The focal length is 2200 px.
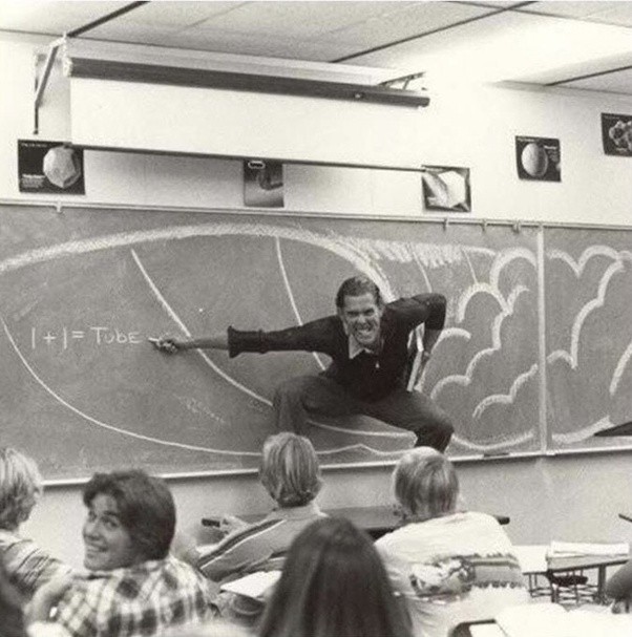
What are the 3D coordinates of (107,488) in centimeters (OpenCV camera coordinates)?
(-47, 39, 499)

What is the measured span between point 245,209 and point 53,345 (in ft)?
3.78

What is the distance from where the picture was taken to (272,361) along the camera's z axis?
9671 mm

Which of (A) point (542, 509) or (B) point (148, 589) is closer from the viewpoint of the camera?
(B) point (148, 589)

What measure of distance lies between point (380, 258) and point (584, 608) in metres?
3.76

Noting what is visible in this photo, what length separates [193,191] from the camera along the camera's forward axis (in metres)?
9.31

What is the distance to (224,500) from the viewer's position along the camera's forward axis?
9490 millimetres

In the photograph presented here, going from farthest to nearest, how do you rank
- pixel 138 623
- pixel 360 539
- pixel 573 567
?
pixel 573 567, pixel 138 623, pixel 360 539

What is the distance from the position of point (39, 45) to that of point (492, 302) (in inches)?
110

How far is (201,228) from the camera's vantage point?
30.7ft

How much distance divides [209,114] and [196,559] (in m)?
2.85

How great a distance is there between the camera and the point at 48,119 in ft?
28.9

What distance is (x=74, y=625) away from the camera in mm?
4668

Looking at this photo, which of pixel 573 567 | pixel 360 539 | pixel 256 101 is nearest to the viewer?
pixel 360 539

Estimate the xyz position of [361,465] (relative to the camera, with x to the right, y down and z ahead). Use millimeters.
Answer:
(207, 666, 9988)

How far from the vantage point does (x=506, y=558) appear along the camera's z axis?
612 cm

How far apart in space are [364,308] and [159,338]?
887 millimetres

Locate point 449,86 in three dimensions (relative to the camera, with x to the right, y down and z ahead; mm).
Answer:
(632, -1096, 10402)

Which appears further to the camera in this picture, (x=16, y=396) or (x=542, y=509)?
(x=542, y=509)

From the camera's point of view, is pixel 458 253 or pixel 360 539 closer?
pixel 360 539

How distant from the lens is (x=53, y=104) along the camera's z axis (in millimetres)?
8821

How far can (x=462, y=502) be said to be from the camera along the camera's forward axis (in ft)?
22.3

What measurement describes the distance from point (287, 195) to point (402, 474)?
134 inches
